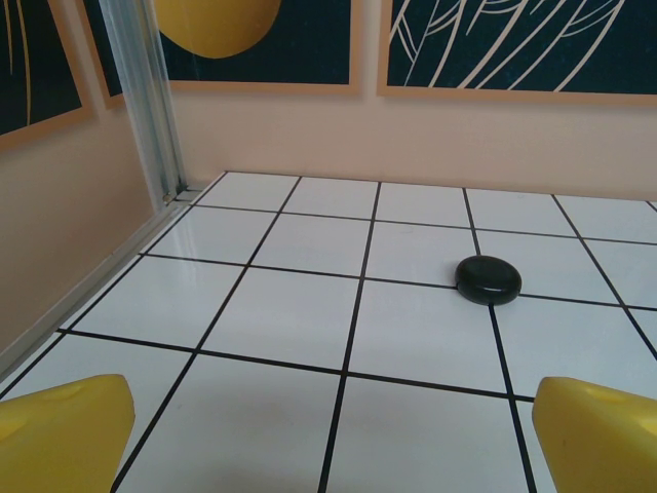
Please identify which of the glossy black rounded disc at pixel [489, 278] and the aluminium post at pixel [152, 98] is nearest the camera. the glossy black rounded disc
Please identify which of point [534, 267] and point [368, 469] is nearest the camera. point [368, 469]
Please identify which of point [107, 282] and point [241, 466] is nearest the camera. point [241, 466]
